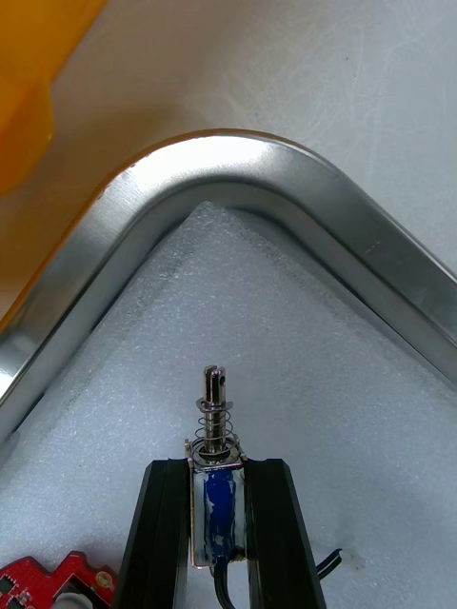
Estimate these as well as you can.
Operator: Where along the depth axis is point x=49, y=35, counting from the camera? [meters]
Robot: 0.102 meters.
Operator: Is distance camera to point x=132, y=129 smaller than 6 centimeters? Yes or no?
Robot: No.
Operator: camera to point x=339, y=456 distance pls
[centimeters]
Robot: 12.3 centimeters.
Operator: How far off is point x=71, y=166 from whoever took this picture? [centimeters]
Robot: 11.1 centimeters.
